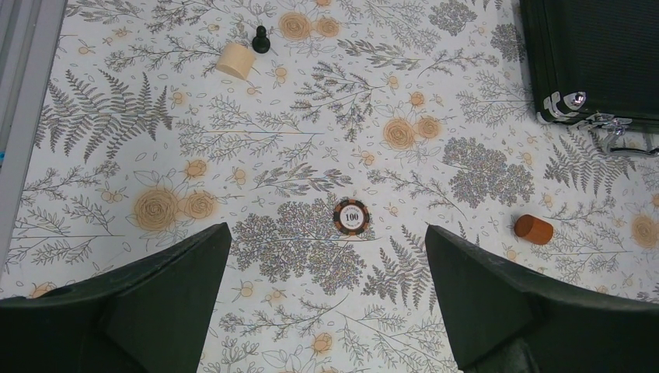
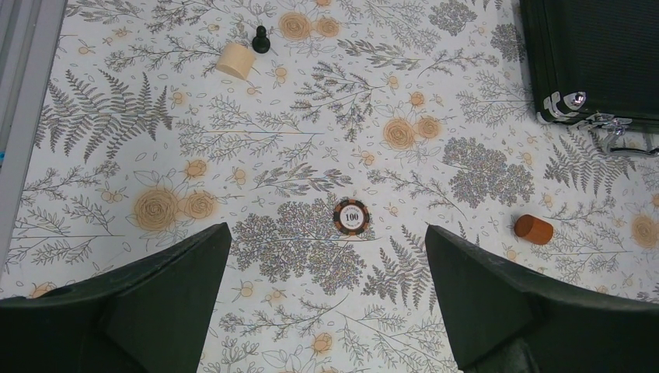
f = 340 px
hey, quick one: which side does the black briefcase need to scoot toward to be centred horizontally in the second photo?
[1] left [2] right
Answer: 1
